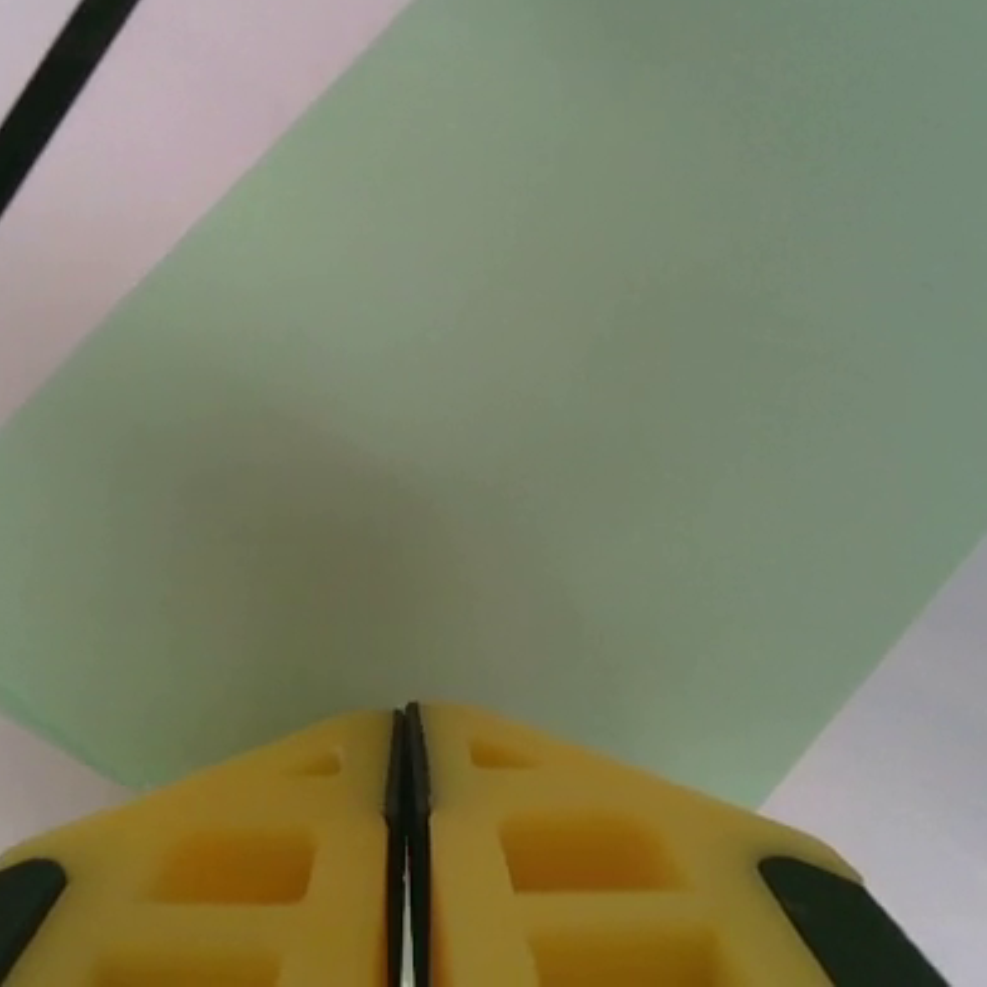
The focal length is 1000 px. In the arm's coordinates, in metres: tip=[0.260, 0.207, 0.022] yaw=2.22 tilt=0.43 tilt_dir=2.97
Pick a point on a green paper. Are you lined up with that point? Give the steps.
Green paper: at (625, 346)
Where the gripper would land: (367, 696)
Offset right in the image ≈ 0.029 m
Offset up in the image ≈ 0.036 m
Image right, in the arm's axes = (cos(yaw), sin(yaw)) = (cos(2.22), sin(2.22)) = (-0.605, 0.797)
Image up, in the arm's axes = (-sin(yaw), cos(yaw)) = (-0.797, -0.605)
Move = offset right · image right + offset up · image up = 0.029 · (-0.605, 0.797) + 0.036 · (-0.797, -0.605) = (-0.046, 0.001) m
New position = tip + move = (0.260, 0.207) + (-0.046, 0.001) = (0.214, 0.208) m
Length of the move = √((-0.046)² + 0.001²) = 0.046 m
Lined up (within 0.02 m)? 0.046 ≥ 0.02, so no
